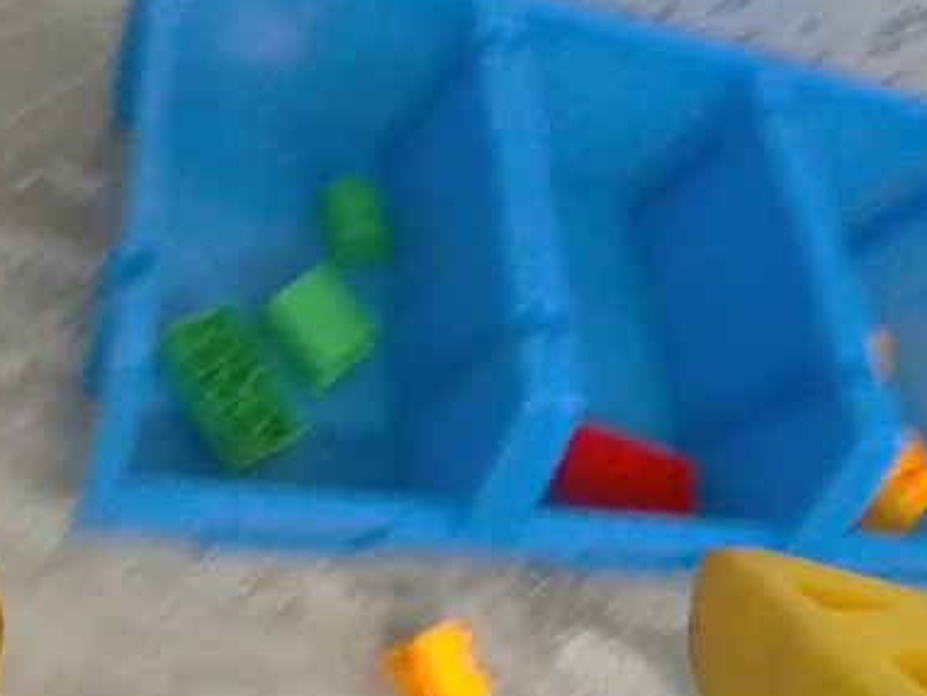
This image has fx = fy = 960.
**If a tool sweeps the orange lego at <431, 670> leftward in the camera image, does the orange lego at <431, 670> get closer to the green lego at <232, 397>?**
yes

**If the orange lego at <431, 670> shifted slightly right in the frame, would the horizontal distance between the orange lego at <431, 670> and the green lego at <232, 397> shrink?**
no

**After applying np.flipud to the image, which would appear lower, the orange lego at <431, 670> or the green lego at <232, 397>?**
the green lego

